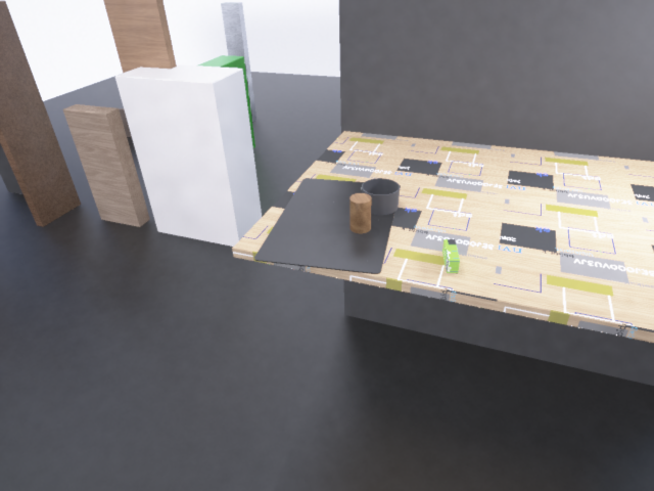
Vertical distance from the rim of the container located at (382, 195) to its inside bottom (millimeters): 46 mm
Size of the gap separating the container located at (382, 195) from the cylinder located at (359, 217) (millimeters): 44 mm
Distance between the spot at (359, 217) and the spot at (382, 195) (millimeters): 97 mm
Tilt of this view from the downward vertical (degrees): 56 deg
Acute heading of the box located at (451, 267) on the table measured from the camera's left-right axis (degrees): 85 deg
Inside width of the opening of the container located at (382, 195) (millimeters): 87 mm
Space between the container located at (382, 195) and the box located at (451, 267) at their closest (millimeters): 183 mm
